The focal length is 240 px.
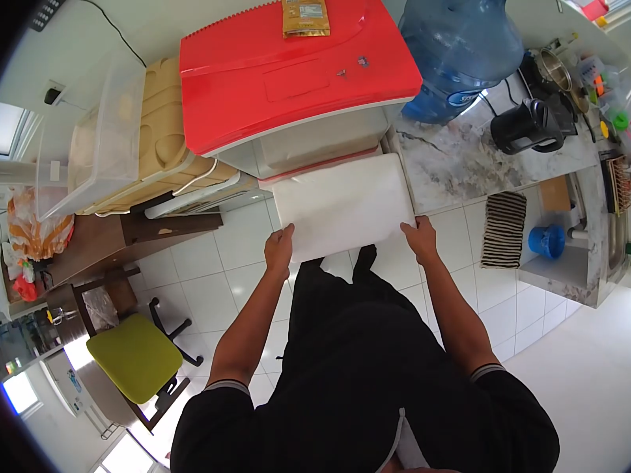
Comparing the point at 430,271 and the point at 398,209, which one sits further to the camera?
the point at 398,209

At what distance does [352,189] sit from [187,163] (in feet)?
1.373

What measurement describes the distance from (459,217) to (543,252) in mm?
695

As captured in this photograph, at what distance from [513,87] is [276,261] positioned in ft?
3.218

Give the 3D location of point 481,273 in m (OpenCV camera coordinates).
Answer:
(1.075, 0.253, 1.309)

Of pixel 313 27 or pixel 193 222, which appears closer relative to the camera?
pixel 313 27

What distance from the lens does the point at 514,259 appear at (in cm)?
126.9

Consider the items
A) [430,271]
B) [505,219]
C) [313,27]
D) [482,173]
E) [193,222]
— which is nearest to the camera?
[313,27]

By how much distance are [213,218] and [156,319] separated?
98.1 cm

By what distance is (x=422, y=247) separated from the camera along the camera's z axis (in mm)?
516

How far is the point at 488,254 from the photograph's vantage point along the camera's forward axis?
1.297 m

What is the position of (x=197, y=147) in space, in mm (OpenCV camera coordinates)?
(-185, -133, 325)

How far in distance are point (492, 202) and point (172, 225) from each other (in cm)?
182.0

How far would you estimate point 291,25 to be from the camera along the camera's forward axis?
259 mm

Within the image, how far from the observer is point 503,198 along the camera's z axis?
1267 mm

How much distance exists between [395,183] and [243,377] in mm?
588

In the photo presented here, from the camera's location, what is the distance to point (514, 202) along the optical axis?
4.089ft

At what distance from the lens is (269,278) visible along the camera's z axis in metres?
0.517

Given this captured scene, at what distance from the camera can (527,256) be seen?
1234 millimetres

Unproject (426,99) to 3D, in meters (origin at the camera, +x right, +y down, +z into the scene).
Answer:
(0.260, -0.331, 0.472)

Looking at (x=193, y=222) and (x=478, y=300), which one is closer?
(x=193, y=222)

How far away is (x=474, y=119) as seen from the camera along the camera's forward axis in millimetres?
562

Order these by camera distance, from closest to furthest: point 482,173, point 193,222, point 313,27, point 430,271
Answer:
point 313,27
point 430,271
point 482,173
point 193,222
